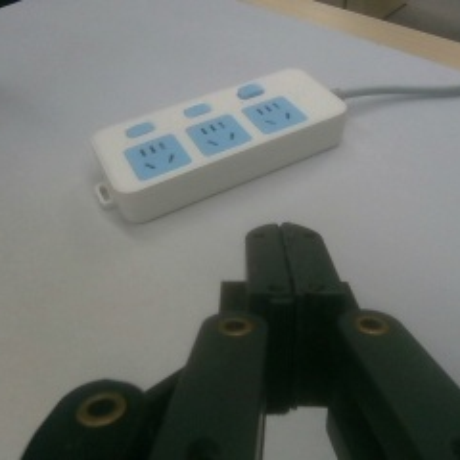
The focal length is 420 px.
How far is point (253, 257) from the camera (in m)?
0.096
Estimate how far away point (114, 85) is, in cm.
36.4
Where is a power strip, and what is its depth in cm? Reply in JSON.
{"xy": [183, 152], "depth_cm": 25.5}
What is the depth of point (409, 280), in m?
0.227
